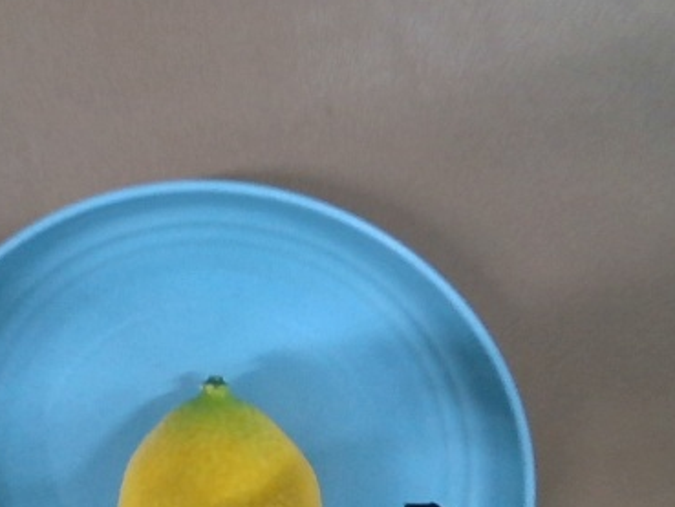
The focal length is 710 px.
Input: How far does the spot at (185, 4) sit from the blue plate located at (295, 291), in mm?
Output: 94 mm
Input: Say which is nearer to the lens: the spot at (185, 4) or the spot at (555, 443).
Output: the spot at (185, 4)
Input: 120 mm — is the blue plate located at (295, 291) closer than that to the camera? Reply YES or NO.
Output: NO
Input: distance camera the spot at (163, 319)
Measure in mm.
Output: 217 mm
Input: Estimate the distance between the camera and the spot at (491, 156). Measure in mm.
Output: 228 mm
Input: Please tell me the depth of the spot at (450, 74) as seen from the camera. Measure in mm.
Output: 223 mm
